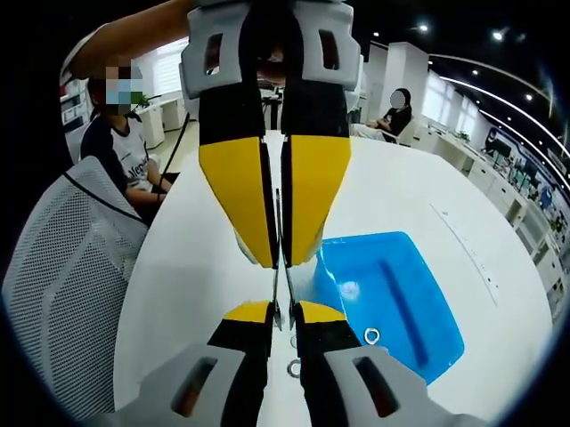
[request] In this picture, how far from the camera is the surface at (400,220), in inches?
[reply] Looks like 11.8 inches.
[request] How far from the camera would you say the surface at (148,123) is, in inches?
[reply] It's 84.7 inches away.
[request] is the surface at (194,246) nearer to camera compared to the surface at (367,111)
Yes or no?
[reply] yes
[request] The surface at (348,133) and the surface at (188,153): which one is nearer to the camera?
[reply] The surface at (348,133), by the look of it.
